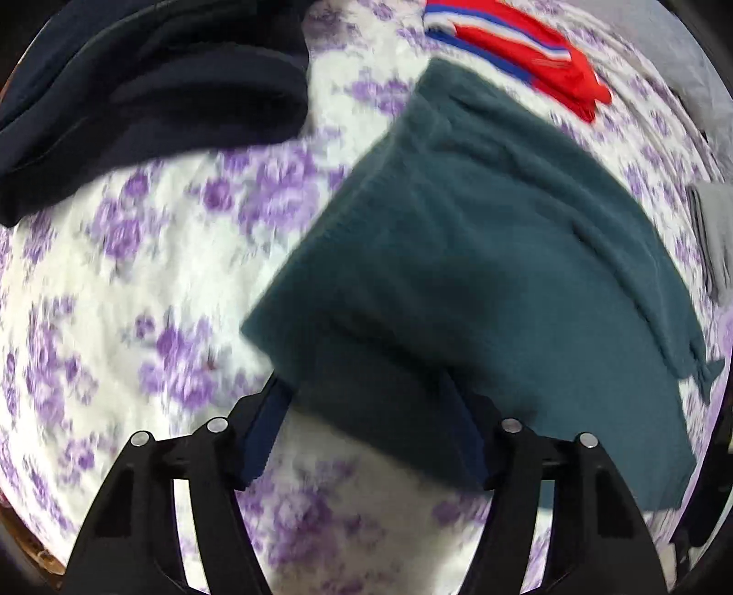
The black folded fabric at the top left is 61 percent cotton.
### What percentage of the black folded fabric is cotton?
The black folded fabric is 61 percent cotton.

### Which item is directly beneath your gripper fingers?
A dark teal piece of clothing or cloth is beneath my gripper fingers, lying on the fabric surface.

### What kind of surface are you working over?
I'm working over a white fabric surface with a purple floral print.

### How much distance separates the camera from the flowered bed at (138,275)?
approximately 4.0 inches

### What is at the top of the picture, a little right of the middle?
It is a folded red cloth with blue and white stripes.

